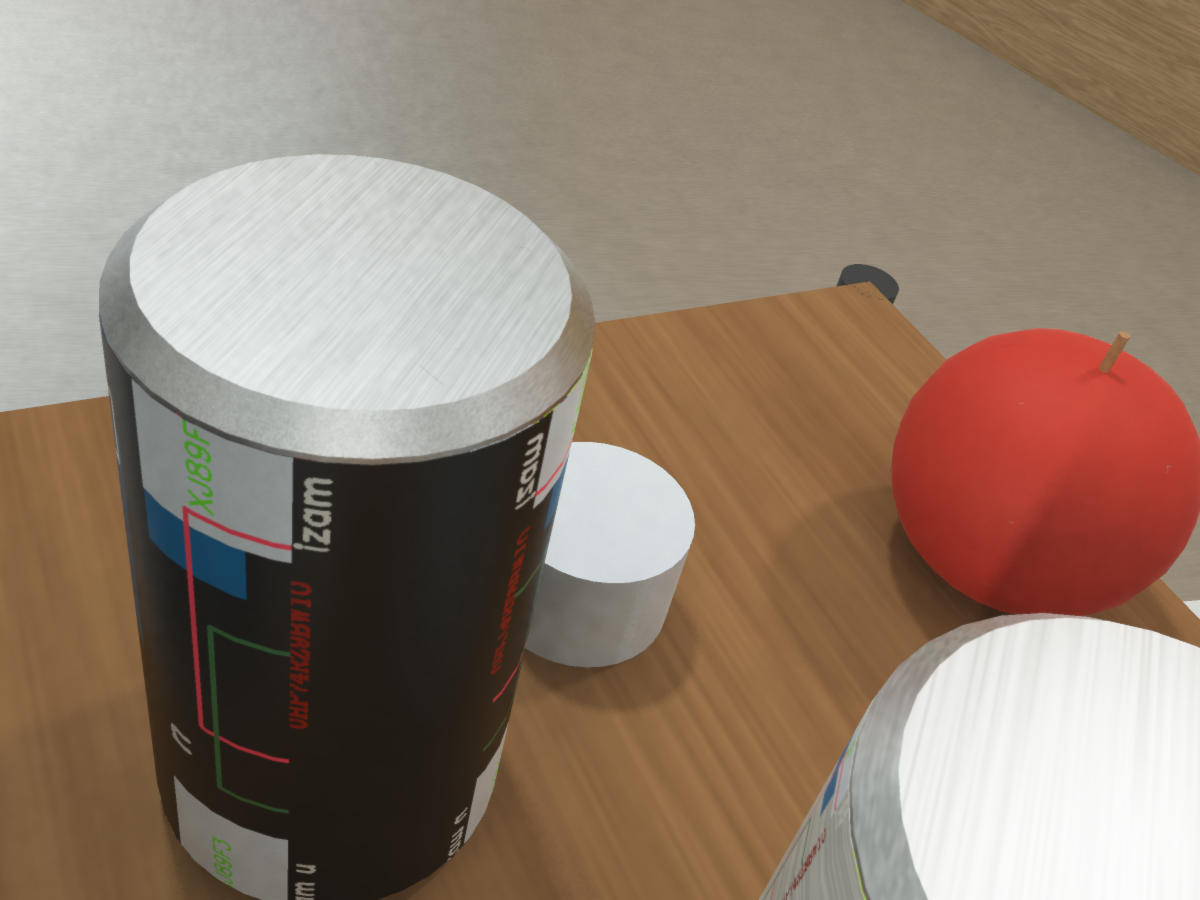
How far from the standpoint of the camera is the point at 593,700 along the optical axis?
266mm

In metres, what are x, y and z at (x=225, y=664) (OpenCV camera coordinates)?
(-0.053, 0.031, 0.171)

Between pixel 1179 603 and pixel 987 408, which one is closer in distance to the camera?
pixel 987 408

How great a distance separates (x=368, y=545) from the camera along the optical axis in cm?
15.1

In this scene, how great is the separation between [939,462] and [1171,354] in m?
2.34

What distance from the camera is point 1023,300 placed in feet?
7.92

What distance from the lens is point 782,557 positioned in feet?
1.01

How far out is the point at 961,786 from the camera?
0.13m

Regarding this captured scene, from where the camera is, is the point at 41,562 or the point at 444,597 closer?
the point at 444,597

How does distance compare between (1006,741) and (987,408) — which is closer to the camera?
(1006,741)

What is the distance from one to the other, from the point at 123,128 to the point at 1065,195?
6.748 feet

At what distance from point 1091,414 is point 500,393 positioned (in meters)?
0.17

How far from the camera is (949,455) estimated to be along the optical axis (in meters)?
0.28

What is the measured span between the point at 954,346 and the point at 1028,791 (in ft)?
7.26

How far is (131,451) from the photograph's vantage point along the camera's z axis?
0.16 metres

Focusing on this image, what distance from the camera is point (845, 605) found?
0.30 meters

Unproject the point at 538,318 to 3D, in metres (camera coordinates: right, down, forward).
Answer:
(-0.008, -0.018, 0.160)
